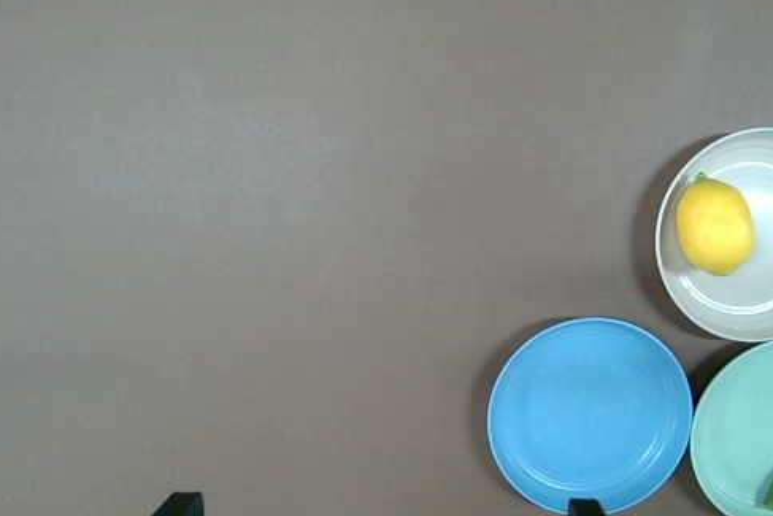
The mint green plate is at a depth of 606 millimetres.
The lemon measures 70 millimetres across.
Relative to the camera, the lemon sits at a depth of 524 millimetres.
